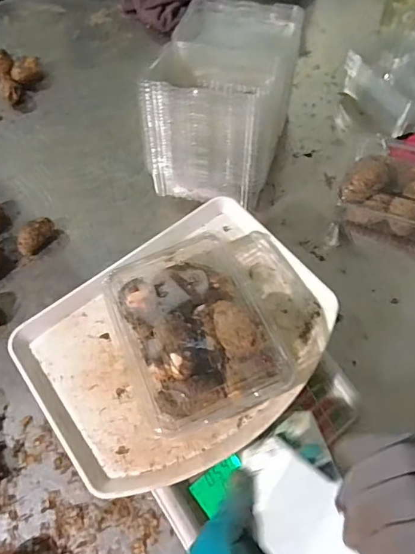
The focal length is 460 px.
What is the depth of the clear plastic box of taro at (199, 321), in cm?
43.0
